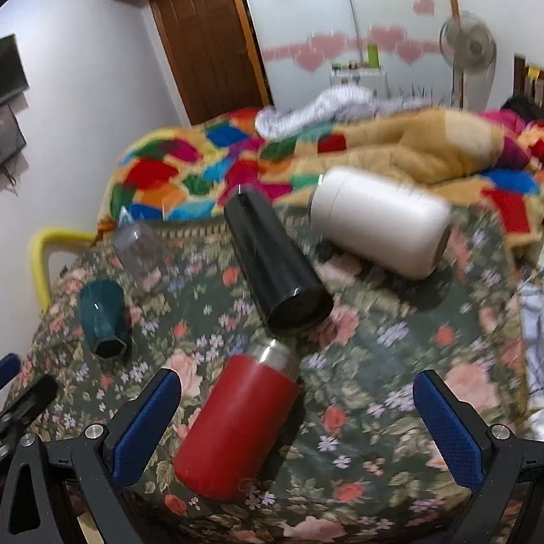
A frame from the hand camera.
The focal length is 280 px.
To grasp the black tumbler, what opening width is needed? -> Just about 5.4 centimeters.
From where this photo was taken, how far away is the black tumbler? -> The depth is 20.8 centimeters.
